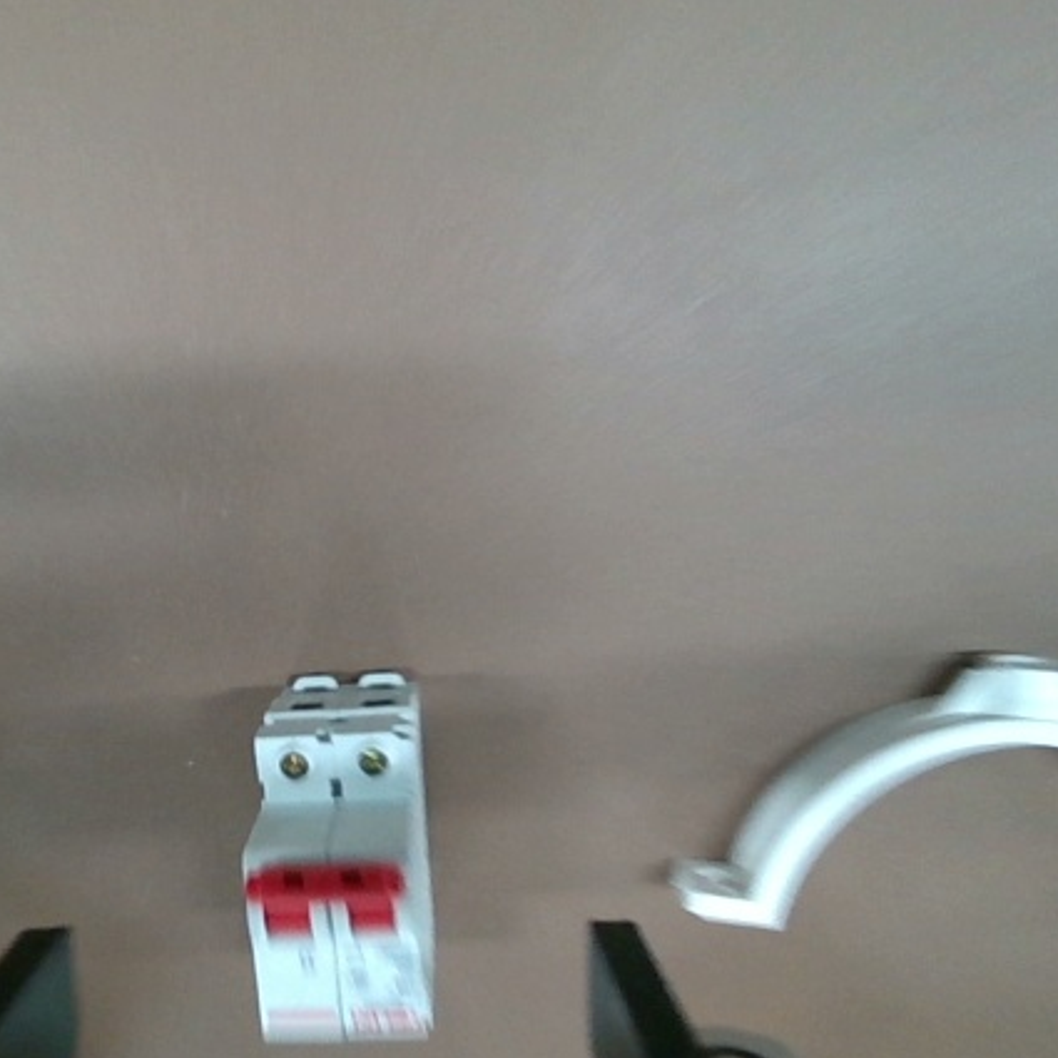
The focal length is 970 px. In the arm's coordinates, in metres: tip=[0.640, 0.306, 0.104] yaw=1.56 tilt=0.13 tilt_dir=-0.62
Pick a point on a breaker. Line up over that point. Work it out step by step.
Breaker: at (334, 855)
Spot straight below the gripper: (355, 838)
Error right in the image ~ -0.004 m
Error up in the image ~ -0.003 m
Image right, in the arm's axes = (cos(yaw), sin(yaw)) = (cos(1.56), sin(1.56)) = (0.011, 1.000)
Image up, in the arm's axes = (-sin(yaw), cos(yaw)) = (-1.000, 0.011)
Move = error right * image right + error up * image up = -0.004 * (0.011, 1.000) + (-0.003) * (-1.000, 0.011) = (0.003, -0.004) m
Goal = tip + move = (0.640, 0.306) + (0.003, -0.004) = (0.643, 0.302) m
Distance to move = sqrt(0.003**2 + (-0.004)**2) = 0.005 m
Lined up to begin with (within 0.02 m)? 0.005 < 0.02, so yes
